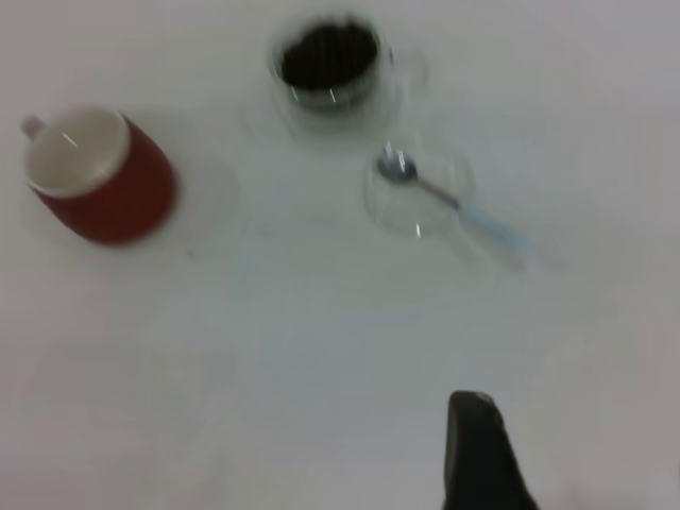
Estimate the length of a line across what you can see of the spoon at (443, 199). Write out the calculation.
Actual size ≈ 12.7 cm
Edge pixels: (379, 154), (514, 249)
Apparent size = √((514 − 379)² + (249 − 154)²) = 165 px
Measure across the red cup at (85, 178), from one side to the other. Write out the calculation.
Actual size ≈ 8.4 cm
Edge pixels: (52, 212), (137, 127)
Apparent size = √((137 − 52)² + (212 − 127)²) = 120 px
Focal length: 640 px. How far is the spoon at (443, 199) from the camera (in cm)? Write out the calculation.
Distance from the camera = focal length × actual size ÷ apparent size = 640 × 12.7 ÷ 165 = 49.3 cm
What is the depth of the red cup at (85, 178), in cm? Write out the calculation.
Distance from the camera = focal length × actual size ÷ apparent size = 640 × 8.4 ÷ 120 = 44.8 cm
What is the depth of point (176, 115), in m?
0.555
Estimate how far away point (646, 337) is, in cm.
42.1
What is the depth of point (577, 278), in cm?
44.3
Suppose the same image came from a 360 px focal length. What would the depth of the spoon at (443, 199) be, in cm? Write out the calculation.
Distance from the camera = focal length × actual size ÷ apparent size = 360 × 12.7 ÷ 165 = 27.7 cm
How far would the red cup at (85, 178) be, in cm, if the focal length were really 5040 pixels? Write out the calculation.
Distance from the camera = focal length × actual size ÷ apparent size = 5040 × 8.4 ÷ 120 = 352.8 cm
